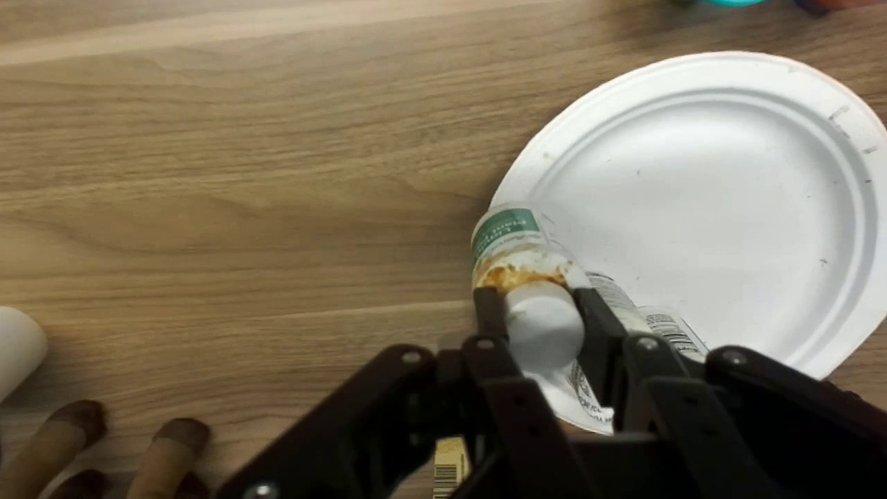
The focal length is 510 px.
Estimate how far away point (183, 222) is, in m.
0.283
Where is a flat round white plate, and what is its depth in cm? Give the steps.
Position in the image: (721, 190)
Edge pixels: (660, 305), (803, 64)
Span in the image = √((803 − 660)² + (305 − 64)²) = 280 px
Actual span ≈ 13.7 cm
Depth = focal length × actual span / span in the image = 510 × 13.7 / 280 = 25.0 cm
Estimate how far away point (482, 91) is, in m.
0.255
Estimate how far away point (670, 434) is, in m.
0.089
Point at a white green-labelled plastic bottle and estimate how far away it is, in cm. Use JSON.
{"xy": [517, 251], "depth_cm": 18.0}
